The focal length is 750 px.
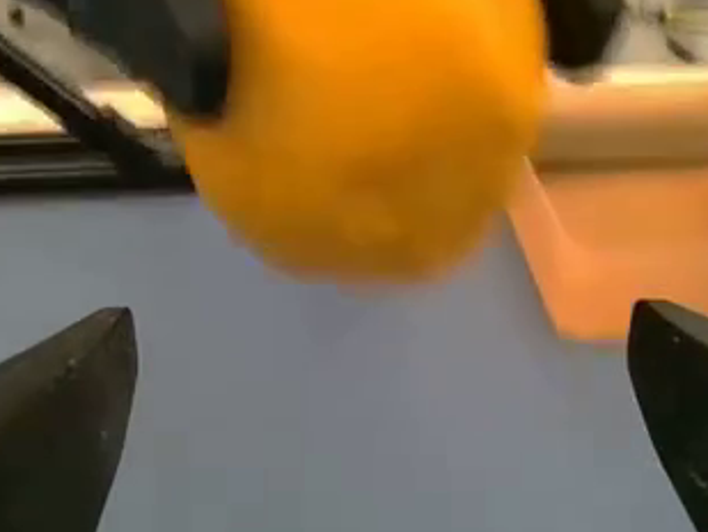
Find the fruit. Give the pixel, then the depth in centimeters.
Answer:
(367, 49), 7.8 centimeters

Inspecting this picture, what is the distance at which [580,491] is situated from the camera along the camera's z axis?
0.34 metres

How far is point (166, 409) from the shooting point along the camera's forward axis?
371mm

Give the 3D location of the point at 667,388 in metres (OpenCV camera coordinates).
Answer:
(0.040, 0.015, 0.099)

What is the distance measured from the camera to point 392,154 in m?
0.08

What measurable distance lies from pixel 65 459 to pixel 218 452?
0.914ft

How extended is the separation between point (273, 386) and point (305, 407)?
0.072ft

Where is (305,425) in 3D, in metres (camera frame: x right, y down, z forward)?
(-0.024, 0.077, 0.365)

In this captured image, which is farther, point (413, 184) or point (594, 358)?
point (594, 358)

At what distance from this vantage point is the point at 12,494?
2.77 inches

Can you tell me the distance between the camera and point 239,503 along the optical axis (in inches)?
12.96

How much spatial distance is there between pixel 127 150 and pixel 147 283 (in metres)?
0.13

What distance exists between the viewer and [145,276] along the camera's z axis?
455 millimetres

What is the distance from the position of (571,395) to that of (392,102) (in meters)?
0.33

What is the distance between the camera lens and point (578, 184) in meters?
0.54

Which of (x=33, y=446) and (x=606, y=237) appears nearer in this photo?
(x=33, y=446)

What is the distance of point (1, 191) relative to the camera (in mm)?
528

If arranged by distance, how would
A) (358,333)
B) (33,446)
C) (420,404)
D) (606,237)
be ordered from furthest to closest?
1. (606,237)
2. (358,333)
3. (420,404)
4. (33,446)
